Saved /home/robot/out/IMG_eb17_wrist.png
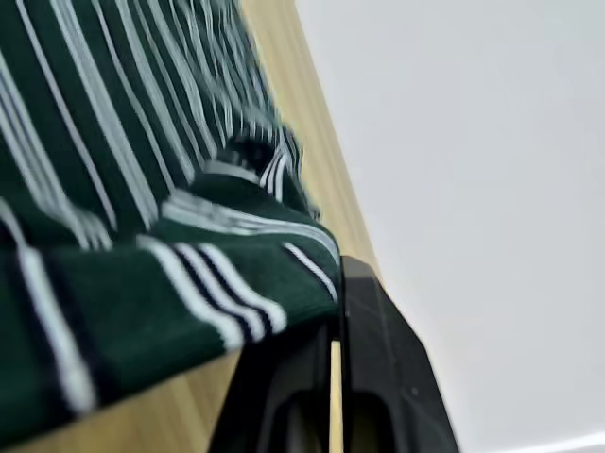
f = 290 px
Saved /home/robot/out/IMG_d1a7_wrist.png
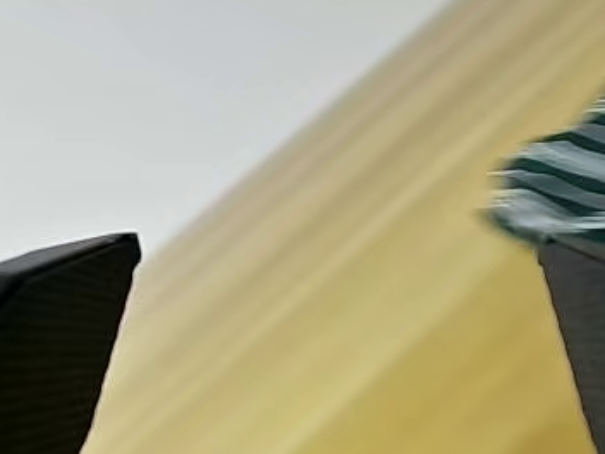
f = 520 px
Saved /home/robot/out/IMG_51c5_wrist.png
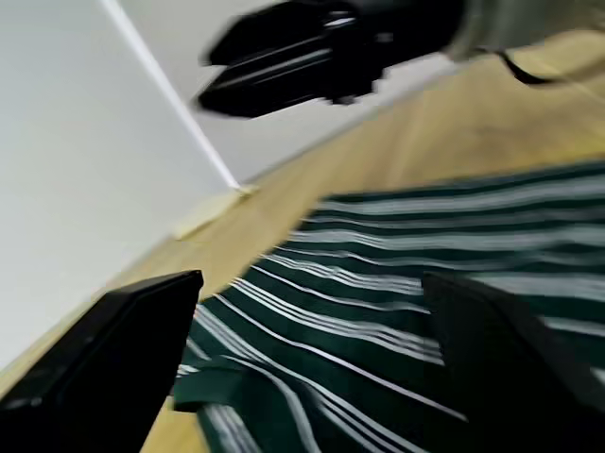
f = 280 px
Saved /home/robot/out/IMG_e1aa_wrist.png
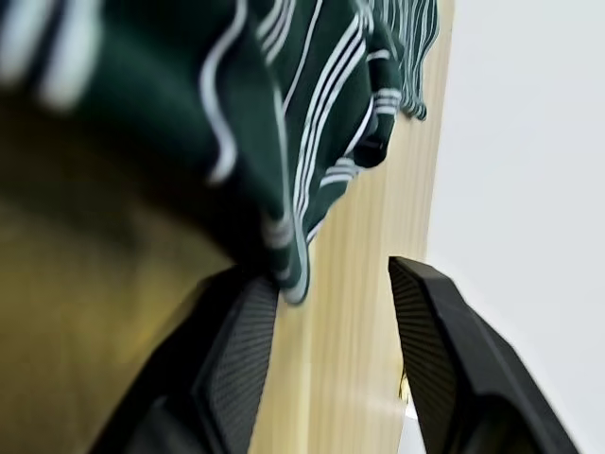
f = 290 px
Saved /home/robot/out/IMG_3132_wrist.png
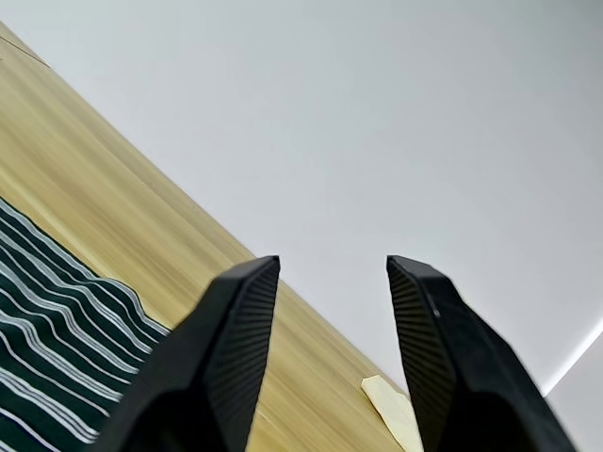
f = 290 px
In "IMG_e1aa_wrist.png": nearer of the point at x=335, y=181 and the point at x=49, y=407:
The point at x=49, y=407
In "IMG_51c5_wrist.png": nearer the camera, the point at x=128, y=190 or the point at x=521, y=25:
The point at x=521, y=25
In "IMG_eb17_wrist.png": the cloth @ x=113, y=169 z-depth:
12.8 cm
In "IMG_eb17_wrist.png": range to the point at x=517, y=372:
62.5 cm
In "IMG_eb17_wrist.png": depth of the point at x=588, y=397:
59.0 cm
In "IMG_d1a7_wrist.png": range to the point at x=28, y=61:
55.1 cm
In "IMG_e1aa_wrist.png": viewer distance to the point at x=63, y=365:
6.0 cm
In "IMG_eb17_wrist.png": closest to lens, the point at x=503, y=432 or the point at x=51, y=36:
The point at x=51, y=36
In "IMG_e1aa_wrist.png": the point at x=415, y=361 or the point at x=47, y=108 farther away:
The point at x=415, y=361
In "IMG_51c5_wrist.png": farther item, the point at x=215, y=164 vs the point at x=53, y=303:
The point at x=215, y=164
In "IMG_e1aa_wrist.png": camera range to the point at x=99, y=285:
6.7 cm
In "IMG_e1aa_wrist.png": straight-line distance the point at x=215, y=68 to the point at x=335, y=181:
8.0 cm
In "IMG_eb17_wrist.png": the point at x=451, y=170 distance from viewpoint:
59.8 cm
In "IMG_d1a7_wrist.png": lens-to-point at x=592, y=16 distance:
37.3 cm
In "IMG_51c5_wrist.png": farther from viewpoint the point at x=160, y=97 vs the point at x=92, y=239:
The point at x=160, y=97
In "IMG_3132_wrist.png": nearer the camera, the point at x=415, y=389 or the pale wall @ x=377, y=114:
The point at x=415, y=389
